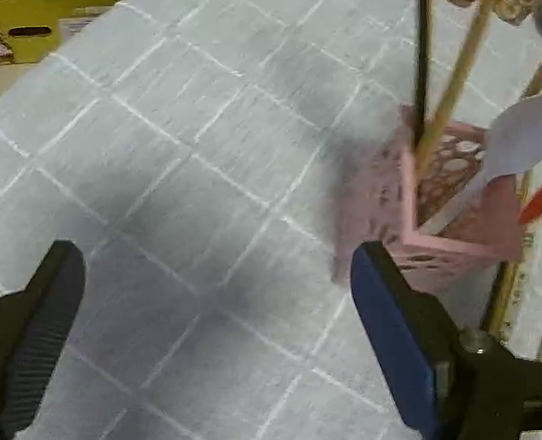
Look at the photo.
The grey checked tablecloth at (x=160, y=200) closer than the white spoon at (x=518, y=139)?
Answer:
No
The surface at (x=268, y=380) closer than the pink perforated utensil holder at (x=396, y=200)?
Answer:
No
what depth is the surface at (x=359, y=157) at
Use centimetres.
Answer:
33.5 centimetres.
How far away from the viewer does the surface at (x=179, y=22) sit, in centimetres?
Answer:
Its depth is about 33.1 centimetres.
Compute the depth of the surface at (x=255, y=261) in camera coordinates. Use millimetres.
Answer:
I'd estimate 287 millimetres.
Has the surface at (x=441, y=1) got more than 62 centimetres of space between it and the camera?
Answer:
No
